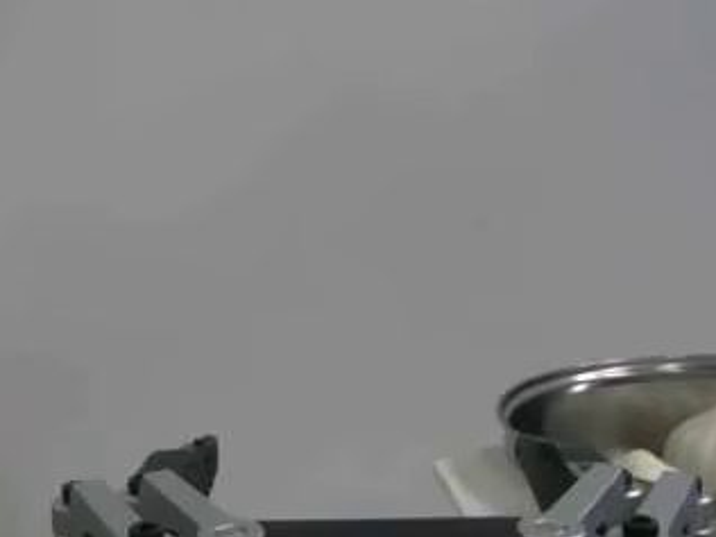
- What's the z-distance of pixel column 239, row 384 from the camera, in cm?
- Pixel column 239, row 384 sits about 68.0 cm away.
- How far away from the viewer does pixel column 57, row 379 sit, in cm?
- That's 67.0 cm.
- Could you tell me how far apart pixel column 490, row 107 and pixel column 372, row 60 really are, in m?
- About 0.113 m apart.
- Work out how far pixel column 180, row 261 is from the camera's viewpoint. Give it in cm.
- 66.9 cm, roughly.
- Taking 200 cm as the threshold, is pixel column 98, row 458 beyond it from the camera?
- no
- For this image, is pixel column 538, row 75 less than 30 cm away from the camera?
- no
